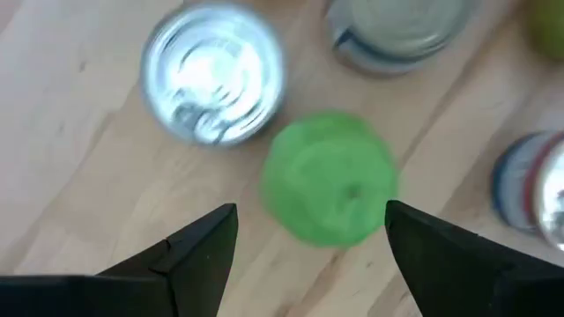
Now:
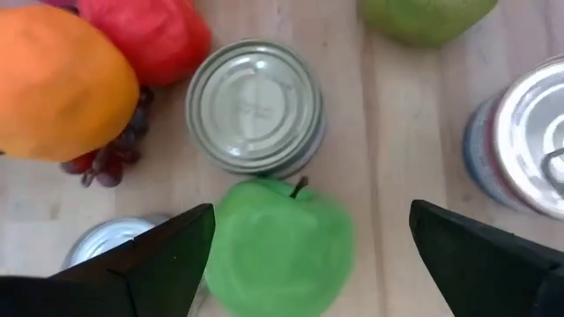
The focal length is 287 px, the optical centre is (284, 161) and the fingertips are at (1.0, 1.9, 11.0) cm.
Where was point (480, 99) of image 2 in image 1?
[544, 129]
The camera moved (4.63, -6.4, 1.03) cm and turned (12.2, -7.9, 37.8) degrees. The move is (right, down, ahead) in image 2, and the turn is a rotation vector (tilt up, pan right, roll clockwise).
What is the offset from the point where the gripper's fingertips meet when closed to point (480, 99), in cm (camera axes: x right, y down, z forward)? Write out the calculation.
In image 1: (544, 129)
Lens distortion: small
Corrected for the turn = (544, 129) rotated by (-12.2, 7.9, -37.8) degrees = (539, 10)
Parallax in y = 10 - 99 = -89 px
Pixels from centre = 10 - 161 = -151 px
Depth = (focal length × move down - pixels from centre × move ahead) / parallax = (287 × (-6.4) - (-151) × 1.03) / (-89) = (-1836.8 - (-155.53)) / (-89) = -1681.27 / (-89) = 18.9 cm
Right of the camera ≈ 13.1 cm
Down from the camera ≈ -4.1 cm
From the fingertips = (right, down, depth) - fingertips = (13.1, -4.1, 18.9) - (1.0, 1.9, 11.0) = (12.1, -6.0, 7.9) cm
Between the fingers? no
